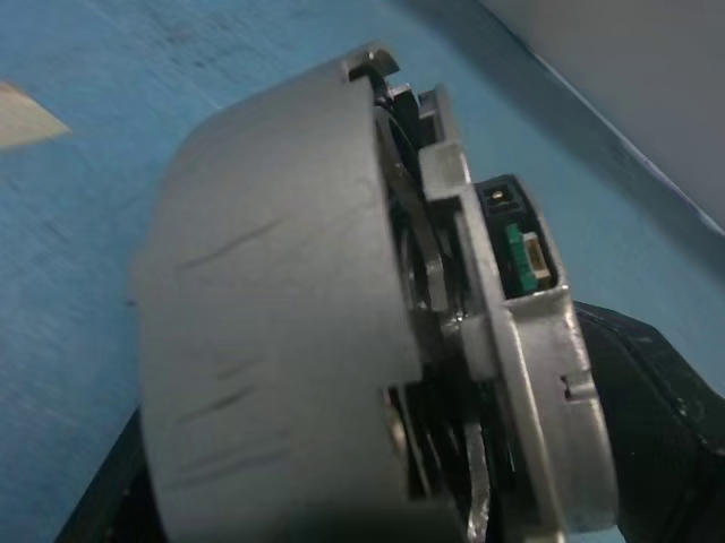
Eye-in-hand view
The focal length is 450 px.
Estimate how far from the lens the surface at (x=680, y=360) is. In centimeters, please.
6.7 cm
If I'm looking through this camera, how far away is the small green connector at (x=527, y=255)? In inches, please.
2.5 in
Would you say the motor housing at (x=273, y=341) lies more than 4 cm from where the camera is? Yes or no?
yes
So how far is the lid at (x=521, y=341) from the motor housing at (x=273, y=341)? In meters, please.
0.033 m
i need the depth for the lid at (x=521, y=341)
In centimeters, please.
6.0 cm
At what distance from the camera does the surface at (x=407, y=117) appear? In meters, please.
0.080 m
